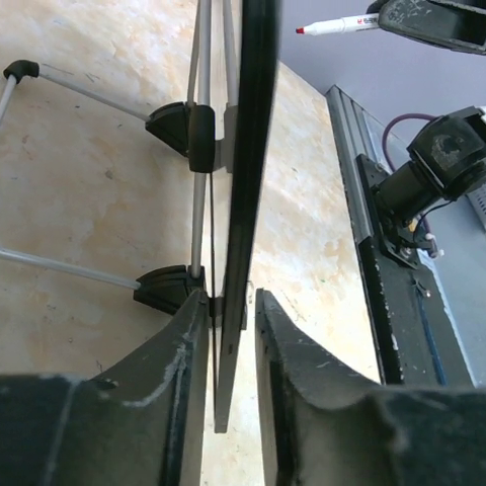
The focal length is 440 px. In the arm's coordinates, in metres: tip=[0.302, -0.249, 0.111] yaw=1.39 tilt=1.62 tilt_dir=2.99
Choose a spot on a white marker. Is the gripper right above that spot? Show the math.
White marker: pixel (361, 22)
Spot straight below the gripper: (117, 406)
Error right in the image ≈ 0.070 m
Error up in the image ≈ 0.225 m
Image right, in the arm's axes = (cos(yaw), sin(yaw)) = (cos(1.39), sin(1.39)) = (0.180, 0.984)
Image up, in the arm's axes = (-sin(yaw), cos(yaw)) = (-0.984, 0.180)
Move = error right · image right + error up · image up = 0.070 · (0.180, 0.984) + 0.225 · (-0.984, 0.180) = (-0.209, 0.109) m
Target = tip + move = (0.302, -0.249) + (-0.209, 0.109) = (0.093, -0.140) m
Length of the move = √((-0.209)² + 0.109²) = 0.236 m
Lined up (within 0.02 m)? 0.236 ≥ 0.02, so no
